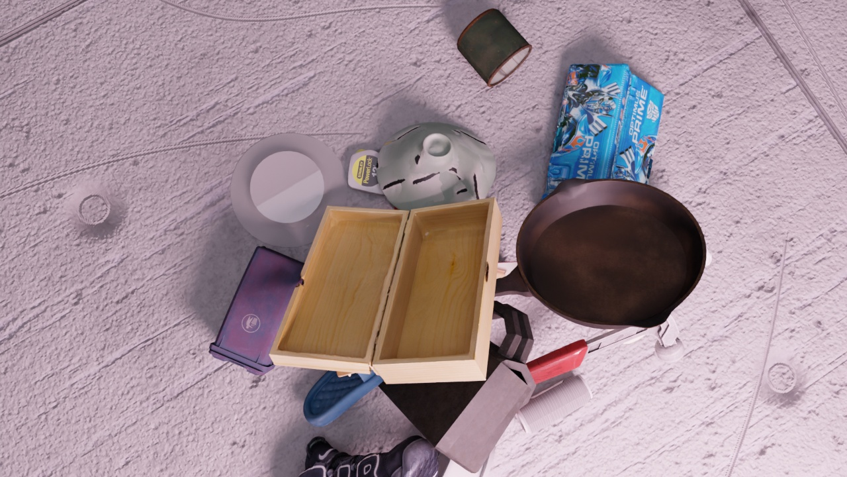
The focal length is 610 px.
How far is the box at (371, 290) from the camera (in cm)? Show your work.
Opposite edges: (291, 295), (494, 293)
Real span ≈ 25.5 cm
Apparent span = √((494 - 291)² + (295 - 293)²) = 203 px
Distance = focal length × real span / apparent span = 610 × 25.5 / 203 = 76.6 cm
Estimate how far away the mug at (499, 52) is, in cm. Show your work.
Opposite edges: (470, 22), (514, 71)
Real span ≈ 9.9 cm
Apparent span = √((514 - 470)² + (71 - 22)²) = 66 px
Distance = focal length × real span / apparent span = 610 × 9.9 / 66 = 91.5 cm
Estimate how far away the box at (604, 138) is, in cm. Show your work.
Opposite edges: (603, 64), (603, 178)
Real span ≈ 16.9 cm
Apparent span = 178 - 64 = 114 px
Distance = focal length × real span / apparent span = 610 × 16.9 / 114 = 90.4 cm
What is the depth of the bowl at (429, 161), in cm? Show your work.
Opposite edges: (376, 166), (496, 166)
Real span ≈ 17.0 cm
Apparent span = 496 - 376 = 120 px
Distance = focal length × real span / apparent span = 610 × 17.0 / 120 = 86.4 cm
